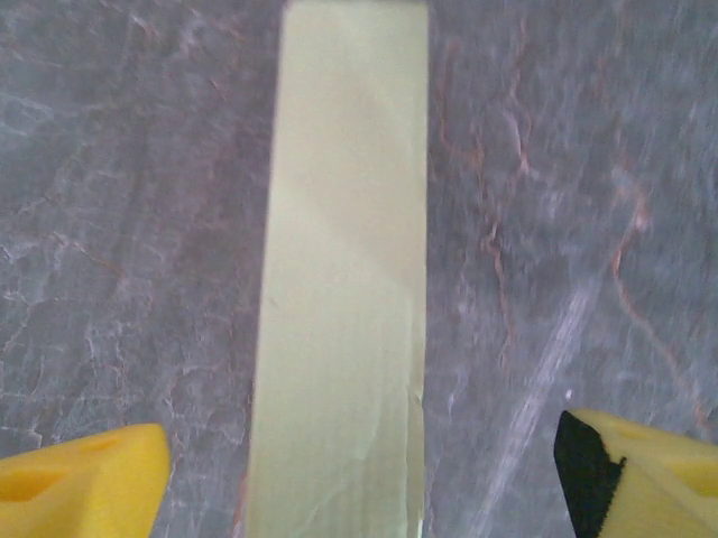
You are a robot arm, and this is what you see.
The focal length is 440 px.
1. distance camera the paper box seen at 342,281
109 millimetres
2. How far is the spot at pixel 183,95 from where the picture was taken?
228 millimetres
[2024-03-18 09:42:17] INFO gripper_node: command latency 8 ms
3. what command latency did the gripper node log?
8 ms
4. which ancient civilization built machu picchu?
the inca
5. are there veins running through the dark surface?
yes, there are thin whitish and reddish veins running through it.
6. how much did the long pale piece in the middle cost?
i can't tell its price from a photo.
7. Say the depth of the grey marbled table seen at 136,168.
219 millimetres
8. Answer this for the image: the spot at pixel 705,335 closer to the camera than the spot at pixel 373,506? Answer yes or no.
no
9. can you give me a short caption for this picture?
a long pale strip of what looks like cardboard lies on a dark marbled surface between two yellow gripper fingers.
